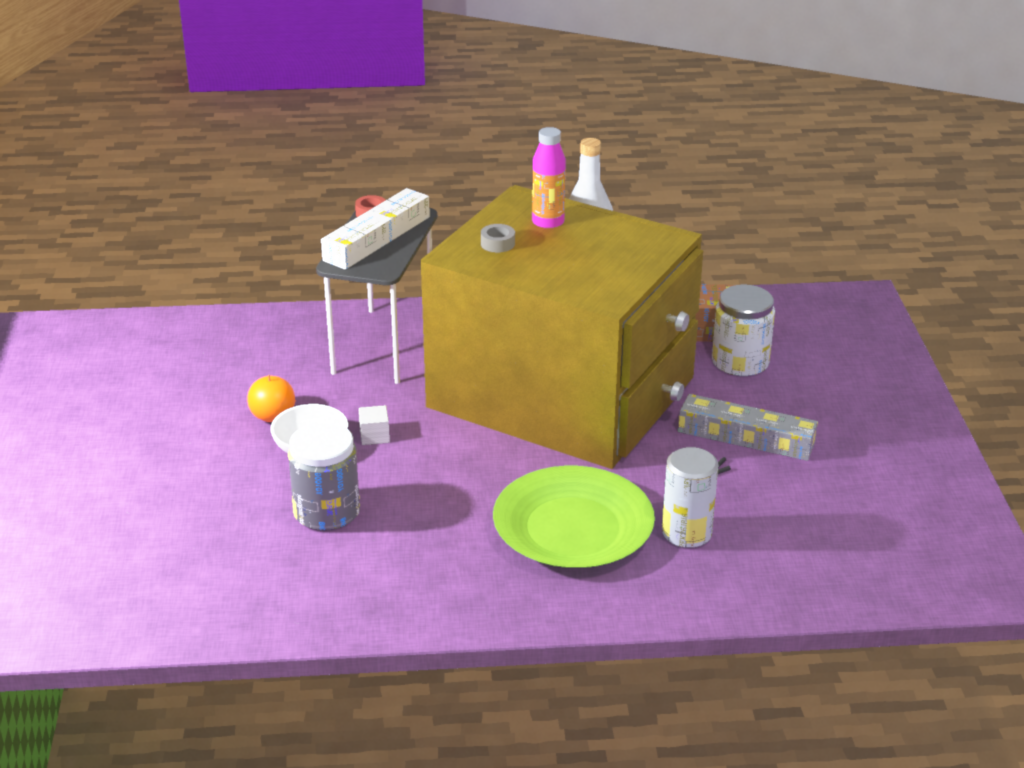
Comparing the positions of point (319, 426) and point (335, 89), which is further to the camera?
point (335, 89)

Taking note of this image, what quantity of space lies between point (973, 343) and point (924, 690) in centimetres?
127.6

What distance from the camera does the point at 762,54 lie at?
18.228 feet

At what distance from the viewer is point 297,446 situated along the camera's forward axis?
6.972 ft

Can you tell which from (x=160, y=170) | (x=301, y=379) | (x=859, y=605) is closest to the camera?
(x=859, y=605)

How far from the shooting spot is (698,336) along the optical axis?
2555 mm

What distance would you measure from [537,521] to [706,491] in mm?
239

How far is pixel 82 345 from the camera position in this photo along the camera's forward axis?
2548 mm

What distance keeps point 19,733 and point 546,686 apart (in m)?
0.966

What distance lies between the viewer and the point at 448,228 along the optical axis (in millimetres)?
4596

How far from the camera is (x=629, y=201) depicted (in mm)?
4733

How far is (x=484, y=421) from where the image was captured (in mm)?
2365

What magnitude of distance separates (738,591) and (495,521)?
1.085ft

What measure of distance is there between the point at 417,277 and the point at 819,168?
134.7 cm

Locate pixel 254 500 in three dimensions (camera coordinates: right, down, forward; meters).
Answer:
(-0.352, 0.159, 2.227)

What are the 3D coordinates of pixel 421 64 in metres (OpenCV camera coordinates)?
(-0.298, -1.051, 5.357)

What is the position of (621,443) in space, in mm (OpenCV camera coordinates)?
(153, 83, 2277)

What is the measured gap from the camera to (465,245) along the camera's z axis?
2311 mm

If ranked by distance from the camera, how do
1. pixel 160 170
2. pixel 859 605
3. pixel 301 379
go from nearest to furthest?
pixel 859 605
pixel 301 379
pixel 160 170

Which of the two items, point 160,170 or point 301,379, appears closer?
point 301,379

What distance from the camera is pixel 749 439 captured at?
232.0 centimetres

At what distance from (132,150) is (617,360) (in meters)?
3.180
